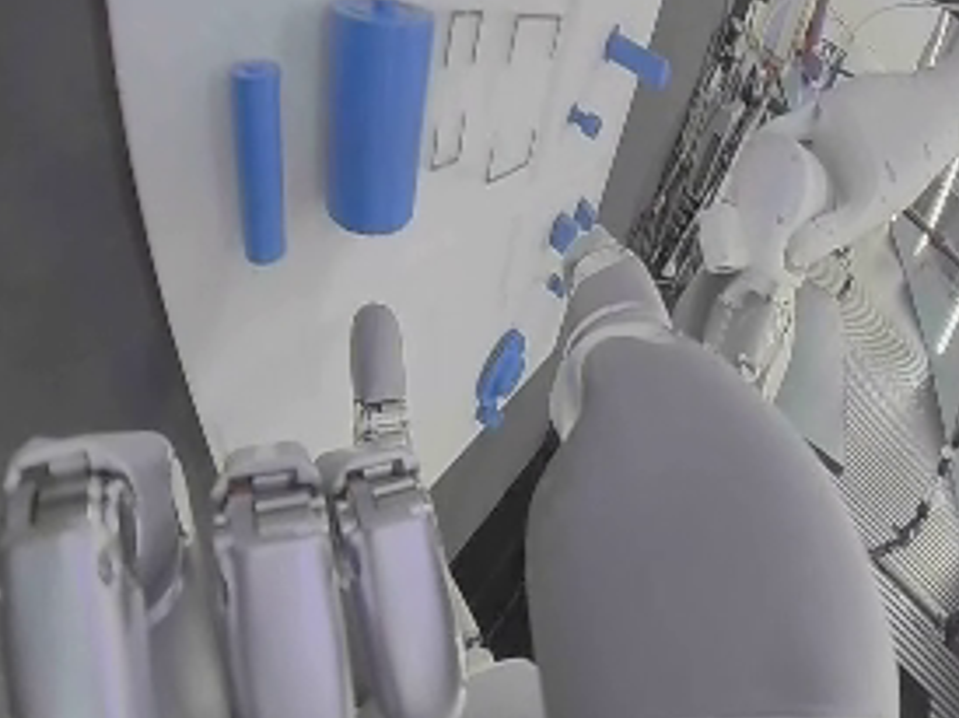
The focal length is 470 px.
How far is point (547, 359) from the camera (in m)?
0.583
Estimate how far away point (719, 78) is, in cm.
61.6
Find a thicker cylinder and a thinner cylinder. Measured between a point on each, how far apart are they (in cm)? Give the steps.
Thicker cylinder: pixel (376, 117), depth ≈ 13.0 cm
Thinner cylinder: pixel (257, 159), depth ≈ 11.6 cm
Difference in the image plane ≈ 3.4 cm
Depth difference = 13.0 - 11.6 = 1.4 cm
Distance = √(difference in the image plane² + depth difference²) = √(3.4² + 1.4²) = 3.7 cm
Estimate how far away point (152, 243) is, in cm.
11.4
